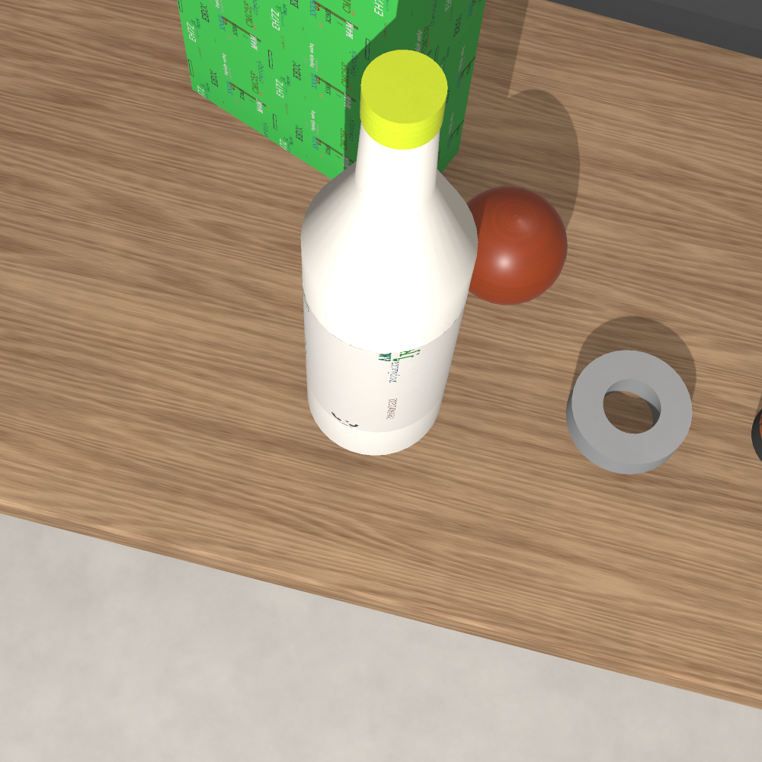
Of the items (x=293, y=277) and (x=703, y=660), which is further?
(x=293, y=277)

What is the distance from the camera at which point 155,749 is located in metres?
1.318

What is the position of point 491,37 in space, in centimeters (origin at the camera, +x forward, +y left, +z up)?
(81.6, -6.9, 21.6)

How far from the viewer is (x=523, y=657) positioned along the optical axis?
1.366m

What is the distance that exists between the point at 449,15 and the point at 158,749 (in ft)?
3.051

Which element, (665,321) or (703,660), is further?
(665,321)

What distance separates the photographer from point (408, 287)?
0.529 metres

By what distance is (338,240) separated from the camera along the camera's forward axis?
1.718 ft

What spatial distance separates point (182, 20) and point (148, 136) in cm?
8.2

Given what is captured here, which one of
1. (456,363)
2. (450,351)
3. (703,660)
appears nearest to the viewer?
(450,351)

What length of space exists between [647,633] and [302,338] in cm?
24.9

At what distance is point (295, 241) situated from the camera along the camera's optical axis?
76.0 cm

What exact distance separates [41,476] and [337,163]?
0.244 metres

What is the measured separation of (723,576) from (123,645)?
2.678 ft

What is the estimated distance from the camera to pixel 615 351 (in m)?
0.722

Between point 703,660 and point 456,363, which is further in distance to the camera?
point 456,363

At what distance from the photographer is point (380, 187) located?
485mm

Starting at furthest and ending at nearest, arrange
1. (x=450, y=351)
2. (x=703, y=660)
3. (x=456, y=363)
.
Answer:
(x=456, y=363), (x=703, y=660), (x=450, y=351)

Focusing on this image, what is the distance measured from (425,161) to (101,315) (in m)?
0.322

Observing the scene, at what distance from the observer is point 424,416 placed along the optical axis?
0.681 m

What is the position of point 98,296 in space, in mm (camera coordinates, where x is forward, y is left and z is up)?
(743, 162, 49)

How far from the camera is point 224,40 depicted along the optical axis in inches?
28.18

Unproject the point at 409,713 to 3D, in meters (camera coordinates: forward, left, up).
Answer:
(1.341, -0.030, -0.344)
